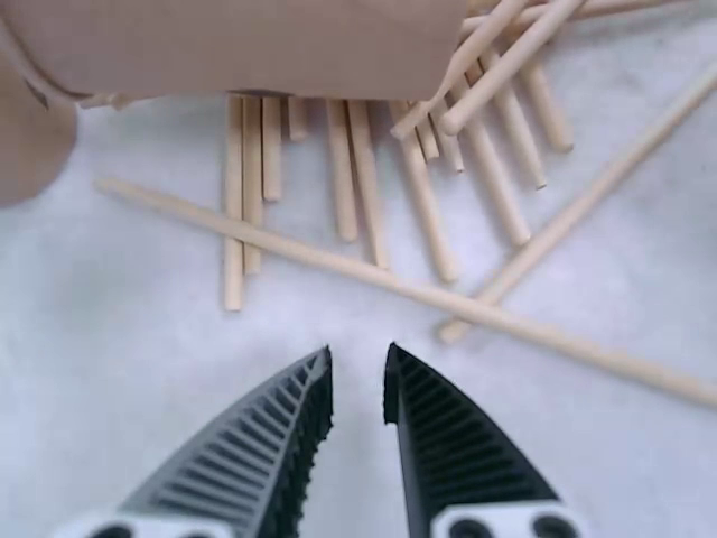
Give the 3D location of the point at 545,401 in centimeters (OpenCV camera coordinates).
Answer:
(6.5, 4.6, 16.8)

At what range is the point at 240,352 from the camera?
0.179m

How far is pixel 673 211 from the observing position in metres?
0.168

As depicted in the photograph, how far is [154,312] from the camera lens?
0.601ft

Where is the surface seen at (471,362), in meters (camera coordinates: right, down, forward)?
(0.042, 0.033, 0.171)

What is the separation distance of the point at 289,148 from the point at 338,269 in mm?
51

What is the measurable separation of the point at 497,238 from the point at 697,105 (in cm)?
7.7

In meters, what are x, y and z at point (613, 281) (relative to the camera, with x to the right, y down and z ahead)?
(0.088, 0.006, 0.170)

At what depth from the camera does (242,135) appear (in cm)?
18.8

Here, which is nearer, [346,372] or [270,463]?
[270,463]

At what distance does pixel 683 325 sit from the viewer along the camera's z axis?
0.541 feet

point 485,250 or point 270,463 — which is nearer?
point 270,463

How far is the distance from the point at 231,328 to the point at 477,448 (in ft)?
0.351

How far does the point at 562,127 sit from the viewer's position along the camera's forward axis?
0.566ft

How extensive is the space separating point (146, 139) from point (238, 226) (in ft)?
0.176

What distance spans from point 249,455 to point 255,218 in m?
0.103

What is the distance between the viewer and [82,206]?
0.191 meters

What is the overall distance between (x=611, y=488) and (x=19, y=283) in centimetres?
21.7

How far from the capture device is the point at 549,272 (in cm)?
17.2

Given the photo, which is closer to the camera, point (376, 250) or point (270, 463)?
point (270, 463)

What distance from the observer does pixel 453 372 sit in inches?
6.78
